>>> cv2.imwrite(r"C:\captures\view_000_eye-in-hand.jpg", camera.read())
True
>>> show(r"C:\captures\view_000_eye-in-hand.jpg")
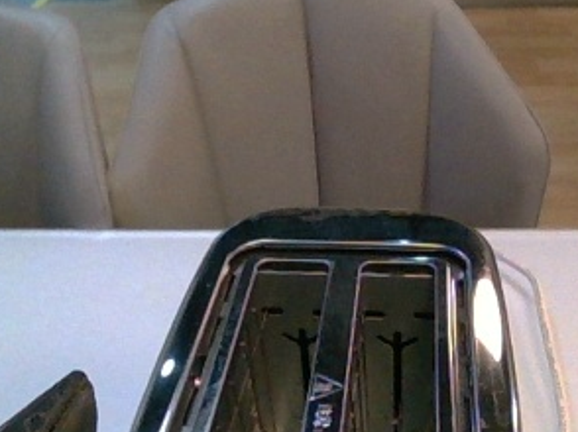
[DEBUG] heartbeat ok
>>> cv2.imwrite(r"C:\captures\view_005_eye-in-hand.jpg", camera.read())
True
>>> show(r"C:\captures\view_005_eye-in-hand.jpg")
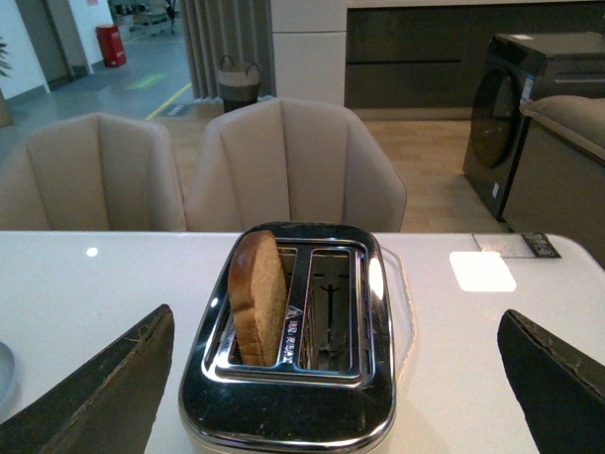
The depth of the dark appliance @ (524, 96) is 181.0 centimetres.
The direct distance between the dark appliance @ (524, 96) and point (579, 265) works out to 144.6 centimetres.
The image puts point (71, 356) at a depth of 51.1 centimetres.
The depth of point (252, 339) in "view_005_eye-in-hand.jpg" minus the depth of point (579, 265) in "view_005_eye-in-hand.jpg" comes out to -36.8 centimetres.
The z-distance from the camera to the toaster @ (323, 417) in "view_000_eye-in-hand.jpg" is 30.1 centimetres.
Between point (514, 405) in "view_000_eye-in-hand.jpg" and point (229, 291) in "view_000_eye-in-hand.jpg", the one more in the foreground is point (514, 405) in "view_000_eye-in-hand.jpg".
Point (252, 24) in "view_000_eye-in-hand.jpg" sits 88.5 centimetres from the camera.
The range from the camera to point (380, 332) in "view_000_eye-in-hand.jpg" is 40.5 centimetres.
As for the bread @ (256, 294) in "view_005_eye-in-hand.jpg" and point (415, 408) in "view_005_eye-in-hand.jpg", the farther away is point (415, 408) in "view_005_eye-in-hand.jpg".
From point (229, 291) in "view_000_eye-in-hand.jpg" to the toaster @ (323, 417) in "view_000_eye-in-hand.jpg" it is 9.9 centimetres.
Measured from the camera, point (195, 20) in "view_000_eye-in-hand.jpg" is 86.2 centimetres away.
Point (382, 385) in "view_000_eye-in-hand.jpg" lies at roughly 42.6 centimetres from the camera.
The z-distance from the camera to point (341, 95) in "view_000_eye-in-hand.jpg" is 92.0 centimetres.
